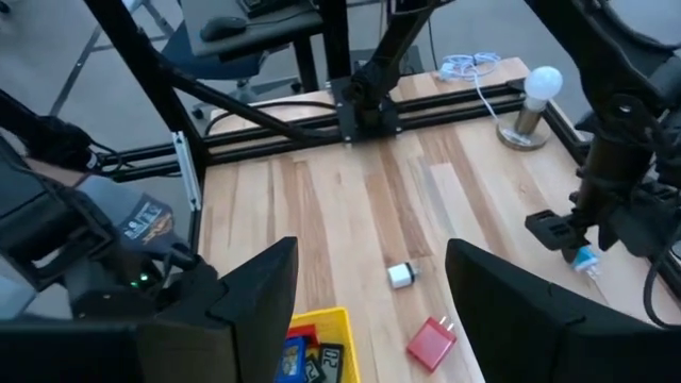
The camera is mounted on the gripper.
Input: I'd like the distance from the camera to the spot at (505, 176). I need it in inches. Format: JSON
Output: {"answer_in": 25.6}
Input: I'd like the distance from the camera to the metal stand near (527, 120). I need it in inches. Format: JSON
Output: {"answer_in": 26.0}
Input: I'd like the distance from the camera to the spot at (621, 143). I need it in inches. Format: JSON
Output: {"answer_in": 14.1}
